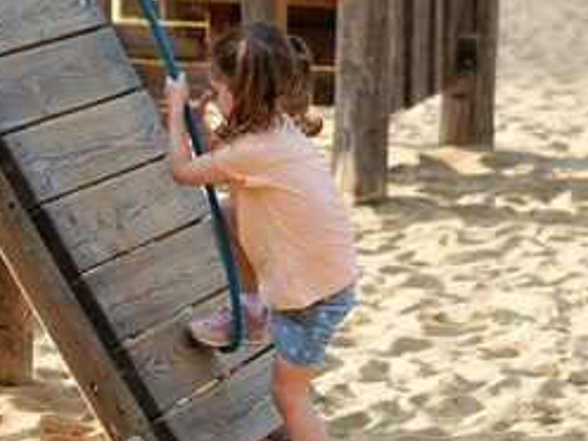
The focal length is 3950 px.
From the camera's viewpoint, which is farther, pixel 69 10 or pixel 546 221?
pixel 546 221

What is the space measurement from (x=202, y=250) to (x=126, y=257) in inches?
21.2

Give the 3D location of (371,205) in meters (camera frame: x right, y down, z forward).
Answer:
(0.30, -0.06, 15.18)

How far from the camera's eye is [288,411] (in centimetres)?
872

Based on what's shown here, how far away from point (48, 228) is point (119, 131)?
0.76 metres

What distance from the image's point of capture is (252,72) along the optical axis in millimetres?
8409

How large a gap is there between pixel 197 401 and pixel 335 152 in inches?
250

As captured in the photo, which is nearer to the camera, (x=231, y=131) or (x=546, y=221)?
(x=231, y=131)

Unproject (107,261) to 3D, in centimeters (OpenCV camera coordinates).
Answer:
(-41, 9, 879)

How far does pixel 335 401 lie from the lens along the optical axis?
1064 centimetres

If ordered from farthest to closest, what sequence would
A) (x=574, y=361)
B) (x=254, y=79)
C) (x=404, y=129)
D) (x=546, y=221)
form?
1. (x=404, y=129)
2. (x=546, y=221)
3. (x=574, y=361)
4. (x=254, y=79)

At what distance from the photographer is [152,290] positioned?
29.5 feet

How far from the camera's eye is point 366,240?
14271 millimetres

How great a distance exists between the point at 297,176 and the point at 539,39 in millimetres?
14473

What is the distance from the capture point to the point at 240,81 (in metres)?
8.43

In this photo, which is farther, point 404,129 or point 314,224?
point 404,129

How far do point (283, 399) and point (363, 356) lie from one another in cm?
277

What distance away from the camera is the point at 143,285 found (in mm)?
8940

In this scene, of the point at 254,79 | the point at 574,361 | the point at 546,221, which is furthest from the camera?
the point at 546,221

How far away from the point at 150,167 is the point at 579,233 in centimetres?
538

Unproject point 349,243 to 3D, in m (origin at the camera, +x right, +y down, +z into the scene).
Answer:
(0.12, 0.05, 8.64)

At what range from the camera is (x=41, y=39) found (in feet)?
30.2

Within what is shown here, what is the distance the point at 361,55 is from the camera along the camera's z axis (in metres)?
14.9
